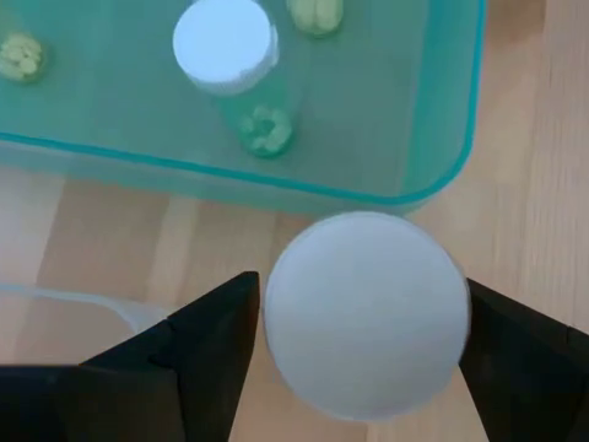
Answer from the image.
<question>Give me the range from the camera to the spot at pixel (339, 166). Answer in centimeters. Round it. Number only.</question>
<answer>17</answer>
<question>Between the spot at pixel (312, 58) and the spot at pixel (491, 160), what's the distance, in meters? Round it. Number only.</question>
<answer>0.09</answer>
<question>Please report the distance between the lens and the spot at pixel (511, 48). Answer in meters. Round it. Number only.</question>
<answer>0.17</answer>
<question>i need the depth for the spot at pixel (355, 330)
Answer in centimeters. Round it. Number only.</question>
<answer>8</answer>
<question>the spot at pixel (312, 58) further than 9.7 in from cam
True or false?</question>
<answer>false</answer>
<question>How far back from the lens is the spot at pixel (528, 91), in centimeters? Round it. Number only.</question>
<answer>17</answer>
